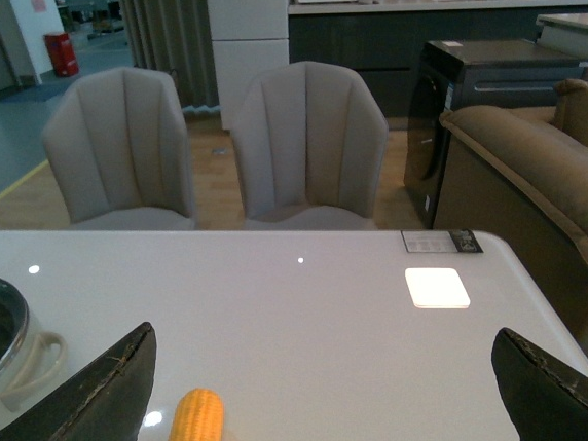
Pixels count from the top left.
Should a planner that only sees the right half of the picture be able to grasp the corn?
no

If the column index for the pot handle were accidentally copied from the corn, would it be too small or too large, with columns numbered left to right?
too large

Would a rule saying the gripper must be to the right of the pot handle, in the camera's view, be satisfied?
yes

